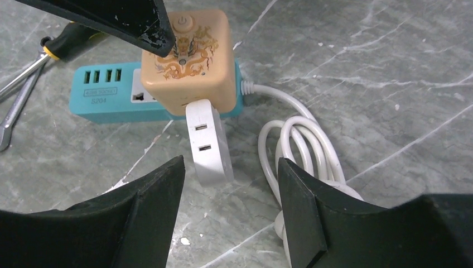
Suppose the blue power strip and the beige plug at (x=189, y=76) swapped positions. From the camera's view, which side of the beige plug at (x=189, y=76) would the blue power strip sit on, right or left? Format: JSON
Answer: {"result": "right"}
Would the blue power strip need a longer hook than the beige plug at (x=189, y=76) to pull it in to the camera? Format: JSON
Answer: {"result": "yes"}
If this photo were flipped top-to-bottom, on which side would the blue power strip appear, left or right? Format: JSON
Answer: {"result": "left"}
If they were matching objects, which would take up more pixels in this wrist-camera shot, the beige plug at (x=189, y=76) or the blue power strip? Format: JSON
Answer: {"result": "the beige plug"}
